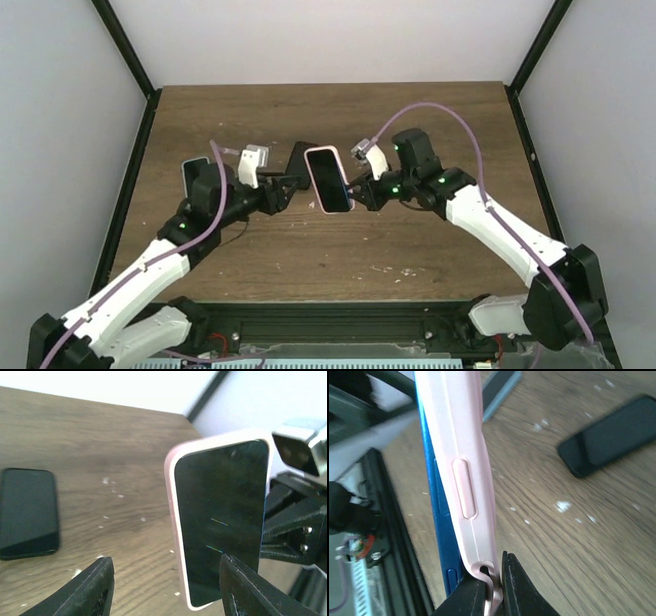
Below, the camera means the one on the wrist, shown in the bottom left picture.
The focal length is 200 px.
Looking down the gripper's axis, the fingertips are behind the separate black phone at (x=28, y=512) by 7.2 in.
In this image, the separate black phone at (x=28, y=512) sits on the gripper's left.
